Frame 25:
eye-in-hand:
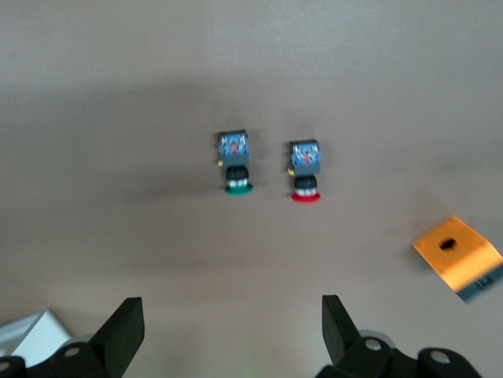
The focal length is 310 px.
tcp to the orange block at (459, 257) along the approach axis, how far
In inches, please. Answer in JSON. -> {"answer_in": 8.5}
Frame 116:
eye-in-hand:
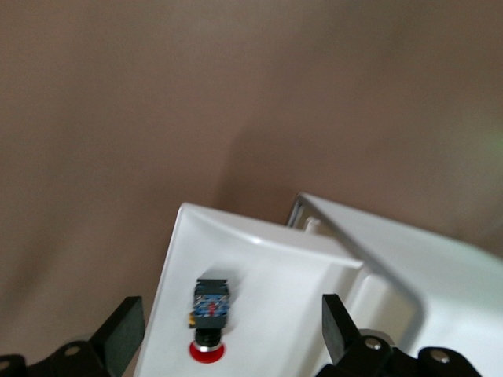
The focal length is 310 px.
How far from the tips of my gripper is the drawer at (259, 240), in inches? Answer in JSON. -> {"answer_in": 3.6}
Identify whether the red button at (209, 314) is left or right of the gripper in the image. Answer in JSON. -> {"answer": "left"}
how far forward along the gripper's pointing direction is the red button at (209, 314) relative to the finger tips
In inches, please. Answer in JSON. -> {"answer_in": 4.7}
